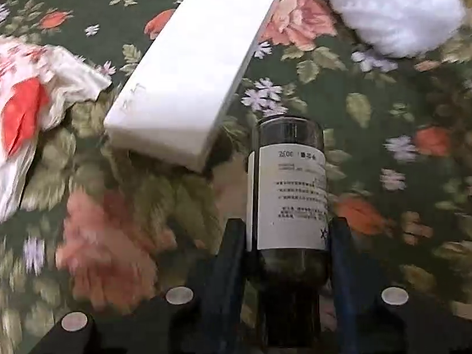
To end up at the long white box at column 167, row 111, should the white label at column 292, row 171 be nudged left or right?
Left.

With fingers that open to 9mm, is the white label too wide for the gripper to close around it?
Yes.

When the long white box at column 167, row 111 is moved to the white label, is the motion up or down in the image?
Down.

